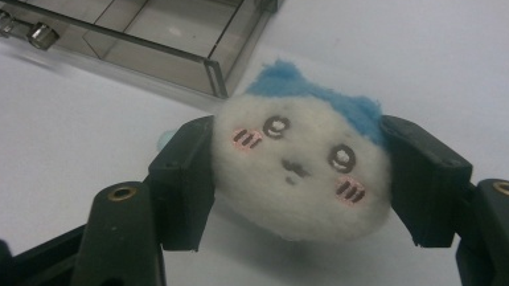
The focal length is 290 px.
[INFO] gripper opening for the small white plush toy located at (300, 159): 5.3 cm.
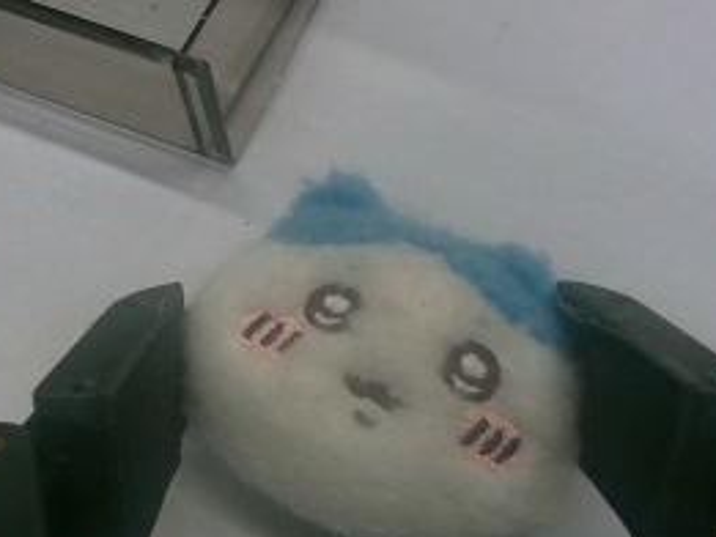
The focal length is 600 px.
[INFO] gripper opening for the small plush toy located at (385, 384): 5.6 cm.
